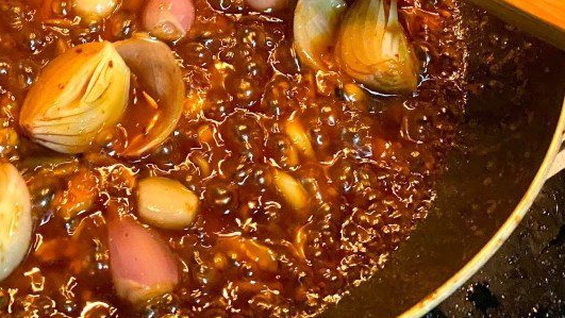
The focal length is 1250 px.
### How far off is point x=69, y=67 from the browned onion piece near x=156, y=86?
about 3.6 centimeters

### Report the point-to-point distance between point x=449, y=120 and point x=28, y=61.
about 15.4 centimeters

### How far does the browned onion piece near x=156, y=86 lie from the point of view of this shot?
about 43.8 centimeters

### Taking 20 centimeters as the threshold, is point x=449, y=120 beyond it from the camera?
yes

